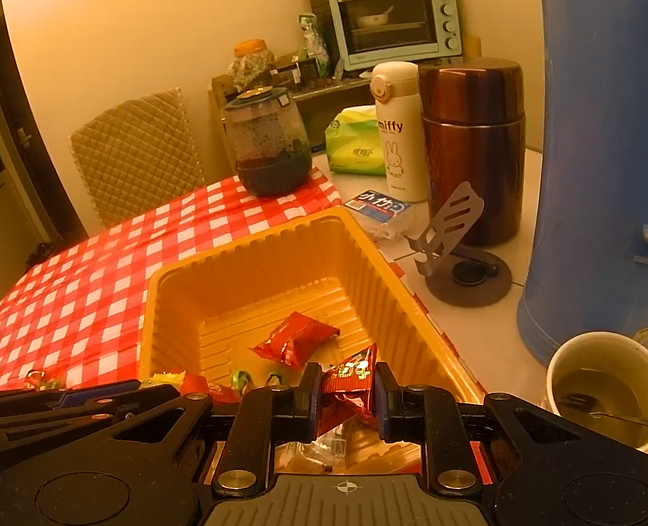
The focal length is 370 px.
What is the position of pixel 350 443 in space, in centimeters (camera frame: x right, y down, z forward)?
(1.7, 12.4, 23.7)

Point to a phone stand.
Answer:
(458, 256)

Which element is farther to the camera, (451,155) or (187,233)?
(187,233)

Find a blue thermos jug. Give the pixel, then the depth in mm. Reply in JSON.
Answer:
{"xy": [633, 146], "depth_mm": 134}

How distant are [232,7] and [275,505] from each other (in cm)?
151.5

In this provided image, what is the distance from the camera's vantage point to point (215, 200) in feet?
2.10

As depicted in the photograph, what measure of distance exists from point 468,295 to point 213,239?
1.176 feet

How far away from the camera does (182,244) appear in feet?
1.76

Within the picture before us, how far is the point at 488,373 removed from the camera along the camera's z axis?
27.0 centimetres

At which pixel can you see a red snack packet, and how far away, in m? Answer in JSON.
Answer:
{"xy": [350, 381], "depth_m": 0.130}

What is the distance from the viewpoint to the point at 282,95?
52.4 centimetres

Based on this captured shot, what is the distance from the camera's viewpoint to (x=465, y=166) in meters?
0.35

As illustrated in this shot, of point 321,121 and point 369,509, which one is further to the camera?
point 321,121

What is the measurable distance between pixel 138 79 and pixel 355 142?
108.8 cm

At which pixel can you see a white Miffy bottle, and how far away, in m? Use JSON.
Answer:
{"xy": [398, 136], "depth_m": 0.444}

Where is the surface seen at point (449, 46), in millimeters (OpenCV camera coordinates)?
(428, -771, 1113)

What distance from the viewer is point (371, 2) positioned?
1.00 m

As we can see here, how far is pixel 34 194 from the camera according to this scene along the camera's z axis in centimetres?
253.8

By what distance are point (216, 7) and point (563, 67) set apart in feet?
4.56

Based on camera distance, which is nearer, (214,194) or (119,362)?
(119,362)

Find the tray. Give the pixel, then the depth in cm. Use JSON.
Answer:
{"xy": [247, 276], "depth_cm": 38.3}

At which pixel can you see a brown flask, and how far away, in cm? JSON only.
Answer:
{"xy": [473, 146], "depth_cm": 33.6}

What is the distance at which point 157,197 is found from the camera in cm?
121.2
